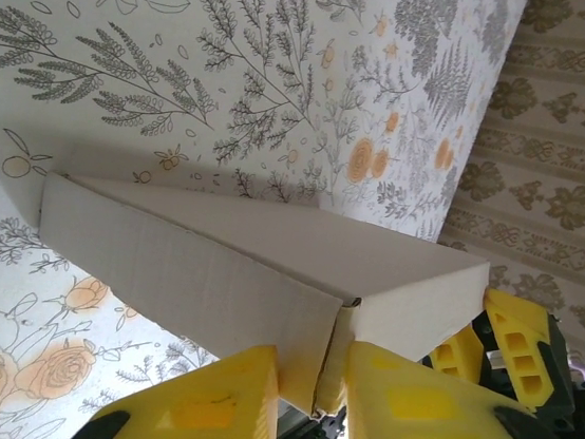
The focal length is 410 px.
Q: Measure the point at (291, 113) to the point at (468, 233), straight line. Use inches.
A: approx 20.4 in
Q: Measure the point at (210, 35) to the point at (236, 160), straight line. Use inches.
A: approx 2.7 in
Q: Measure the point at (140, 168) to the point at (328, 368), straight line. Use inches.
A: approx 5.2 in
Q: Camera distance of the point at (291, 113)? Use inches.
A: It's 10.0 in away.
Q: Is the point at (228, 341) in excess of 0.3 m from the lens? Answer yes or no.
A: No
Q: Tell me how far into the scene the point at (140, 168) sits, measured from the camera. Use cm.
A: Maybe 18.5 cm.
